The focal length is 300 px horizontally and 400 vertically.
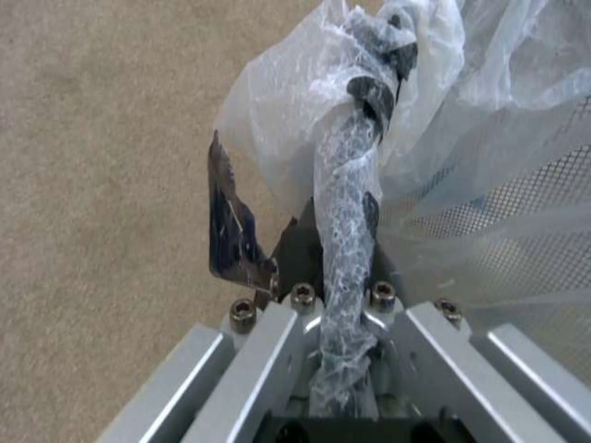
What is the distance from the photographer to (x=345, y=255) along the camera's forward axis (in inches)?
4.17

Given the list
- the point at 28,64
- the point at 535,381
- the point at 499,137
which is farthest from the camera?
the point at 28,64

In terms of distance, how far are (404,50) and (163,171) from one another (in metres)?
0.329

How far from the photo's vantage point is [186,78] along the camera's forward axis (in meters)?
0.417

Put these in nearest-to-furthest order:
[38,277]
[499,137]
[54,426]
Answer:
[499,137]
[54,426]
[38,277]

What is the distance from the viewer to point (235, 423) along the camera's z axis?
0.062 meters

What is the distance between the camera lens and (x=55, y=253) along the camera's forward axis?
1.072ft

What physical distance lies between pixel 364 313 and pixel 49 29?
510 millimetres

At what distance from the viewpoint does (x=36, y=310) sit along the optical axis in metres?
0.309

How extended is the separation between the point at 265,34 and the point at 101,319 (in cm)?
36.6

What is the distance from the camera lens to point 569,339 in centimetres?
18.0

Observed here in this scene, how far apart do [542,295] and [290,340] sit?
0.618 ft

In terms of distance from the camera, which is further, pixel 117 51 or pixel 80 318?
pixel 117 51

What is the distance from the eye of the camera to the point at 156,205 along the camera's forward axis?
1.187 ft

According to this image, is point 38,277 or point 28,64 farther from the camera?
point 28,64

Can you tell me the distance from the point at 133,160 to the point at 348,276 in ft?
1.160

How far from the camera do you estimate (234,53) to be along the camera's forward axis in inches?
17.47

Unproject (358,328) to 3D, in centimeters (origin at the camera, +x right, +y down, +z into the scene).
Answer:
(2.1, 2.6, 10.1)

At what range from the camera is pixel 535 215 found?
0.621 feet

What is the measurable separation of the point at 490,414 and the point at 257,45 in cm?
46.7

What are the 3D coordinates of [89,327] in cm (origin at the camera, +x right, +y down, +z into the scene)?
(-21.8, 8.1, 31.4)

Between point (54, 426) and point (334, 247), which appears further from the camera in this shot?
point (54, 426)

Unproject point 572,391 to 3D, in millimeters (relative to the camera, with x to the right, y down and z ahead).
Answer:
(62, 28, 68)
